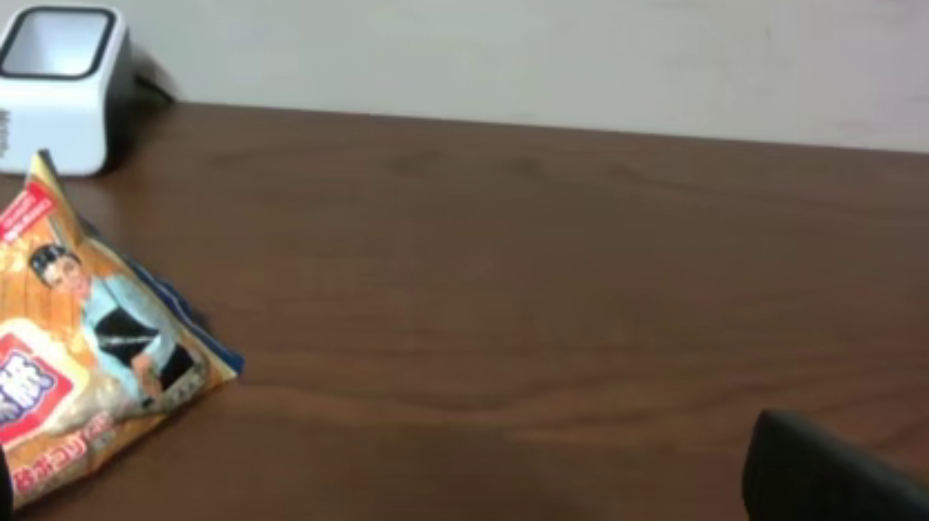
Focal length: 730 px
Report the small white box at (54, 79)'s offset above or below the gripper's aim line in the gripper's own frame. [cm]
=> 3.8 centimeters down.
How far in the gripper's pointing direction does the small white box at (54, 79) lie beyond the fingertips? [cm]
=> 39.6 centimeters.
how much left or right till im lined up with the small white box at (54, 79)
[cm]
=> 20.5 centimeters left.
